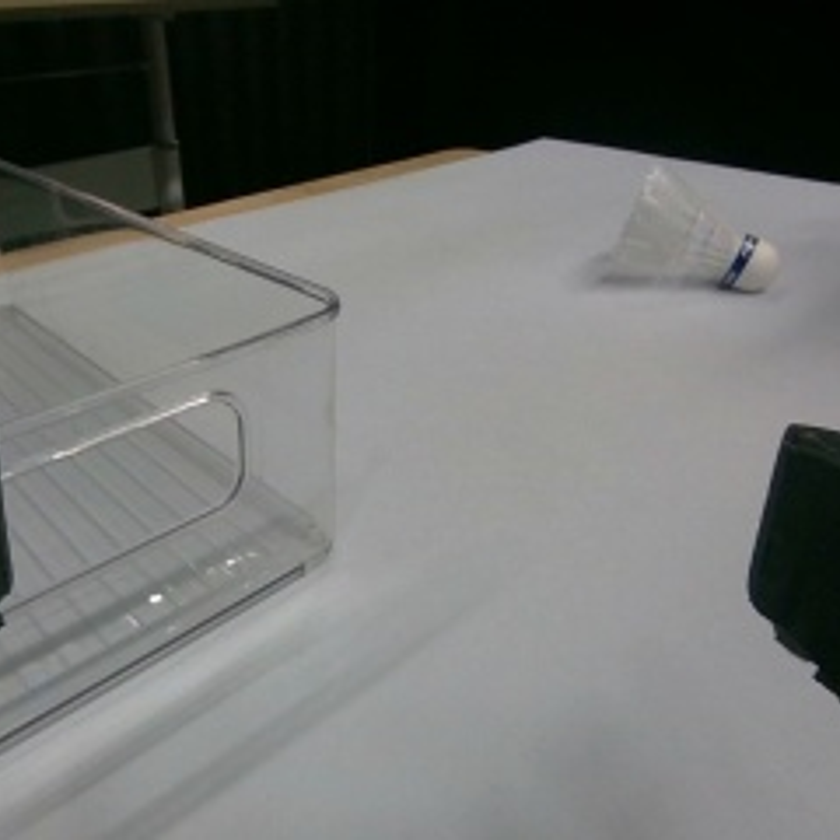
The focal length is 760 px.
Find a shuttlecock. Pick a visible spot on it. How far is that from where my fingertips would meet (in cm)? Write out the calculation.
Where the fingertips would meet: pixel (373, 471), depth ≈ 11.4 cm
Shuttlecock: pixel (691, 243), depth ≈ 38.3 cm
Forward = object depth - fingertip depth = 38.3 - 11.4 = 26.9 cm
Right of the fingertips ≈ 18.4 cm
Down from the fingertips ≈ -9.8 cm
Total distance = √(forward² + right² + down²) = √(26.9² + 18.4² + (-9.8)²) = 34.0 cm
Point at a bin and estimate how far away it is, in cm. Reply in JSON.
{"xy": [113, 477], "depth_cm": 25.4}
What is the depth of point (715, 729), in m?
0.170
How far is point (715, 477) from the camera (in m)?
0.251
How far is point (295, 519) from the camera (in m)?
0.201
